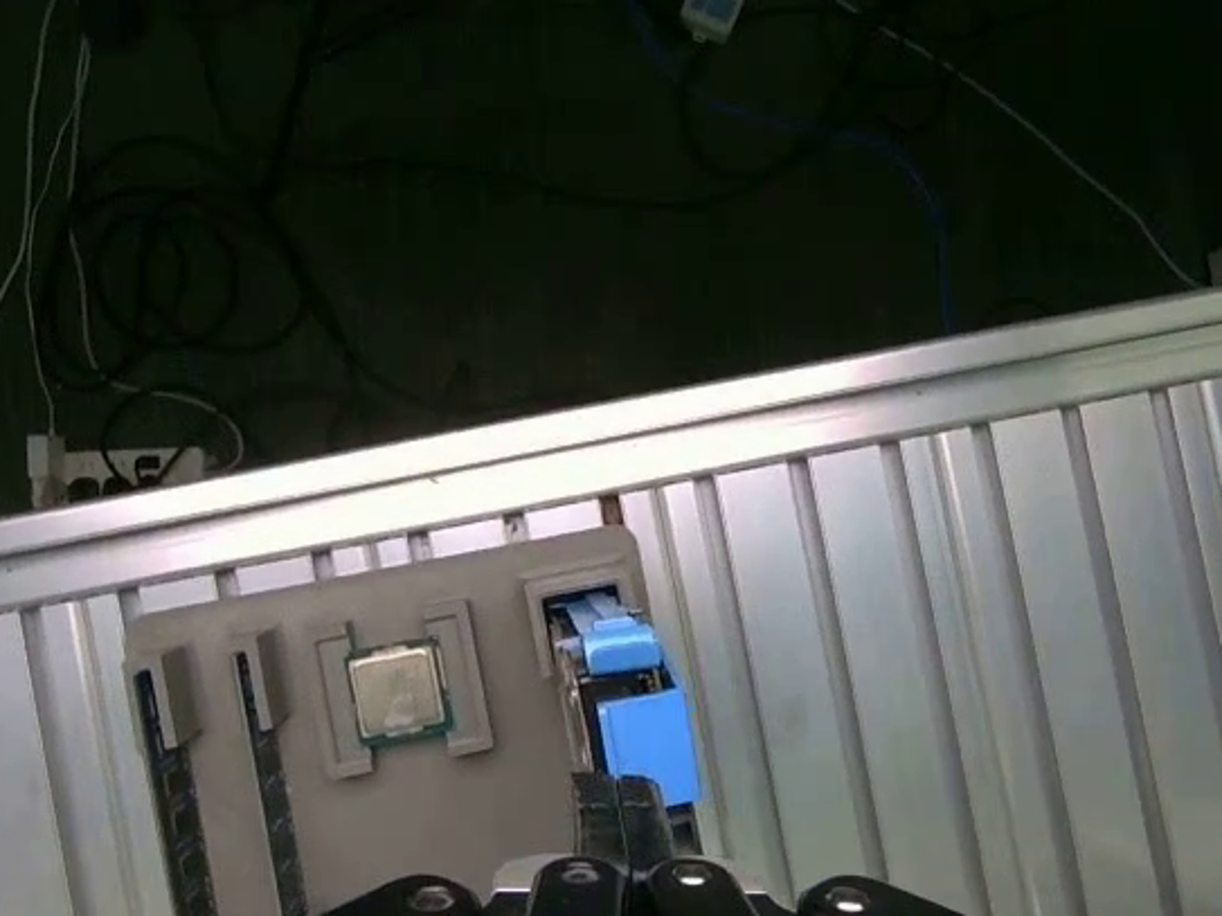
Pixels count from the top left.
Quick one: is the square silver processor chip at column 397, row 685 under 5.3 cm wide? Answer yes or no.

yes

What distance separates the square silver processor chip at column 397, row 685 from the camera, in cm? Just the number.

34.1

